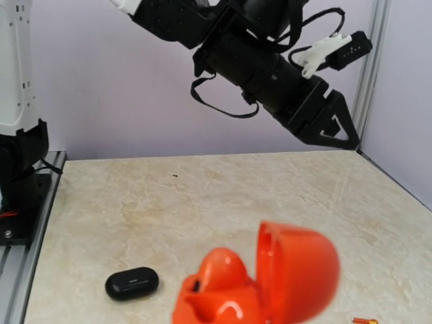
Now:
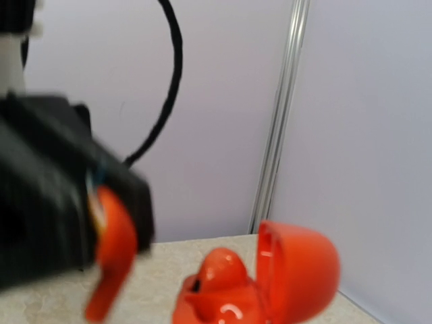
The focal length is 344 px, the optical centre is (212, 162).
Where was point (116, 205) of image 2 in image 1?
moved
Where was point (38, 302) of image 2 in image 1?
[134, 201]
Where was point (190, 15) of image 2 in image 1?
out of view
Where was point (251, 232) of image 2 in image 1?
[345, 149]
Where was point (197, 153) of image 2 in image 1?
hidden
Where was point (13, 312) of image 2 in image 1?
[110, 210]
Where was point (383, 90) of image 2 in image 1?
out of view
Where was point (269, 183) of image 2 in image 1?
[366, 98]
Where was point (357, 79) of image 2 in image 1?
out of view
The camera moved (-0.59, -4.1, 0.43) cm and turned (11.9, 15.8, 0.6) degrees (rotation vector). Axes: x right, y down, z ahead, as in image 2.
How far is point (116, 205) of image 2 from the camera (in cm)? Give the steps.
Match in image 1: it moved, so can't triangulate
Estimated depth ~ 6.6 cm
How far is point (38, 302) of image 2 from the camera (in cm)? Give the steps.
Match in image 1: (134, 201)
Lens distortion: too large to triangulate
Estimated depth ~ 49.6 cm
